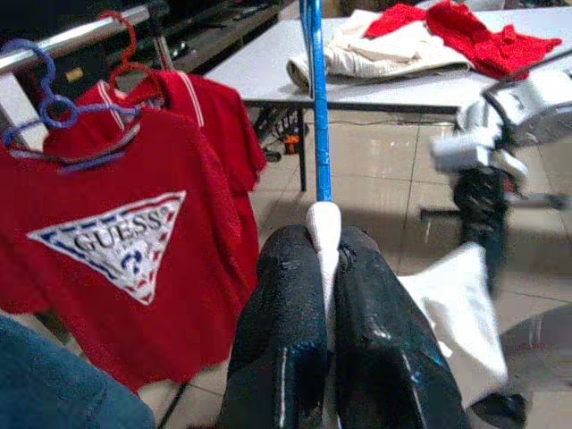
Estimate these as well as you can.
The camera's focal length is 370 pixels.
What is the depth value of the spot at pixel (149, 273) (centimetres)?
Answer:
67.5 cm
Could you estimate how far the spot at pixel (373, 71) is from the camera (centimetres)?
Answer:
72.3 cm
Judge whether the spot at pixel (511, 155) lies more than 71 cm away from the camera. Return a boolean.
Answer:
false
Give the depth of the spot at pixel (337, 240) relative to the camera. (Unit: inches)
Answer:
3.3 in
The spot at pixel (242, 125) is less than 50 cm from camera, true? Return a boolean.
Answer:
false
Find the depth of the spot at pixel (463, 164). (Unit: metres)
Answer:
0.314 m
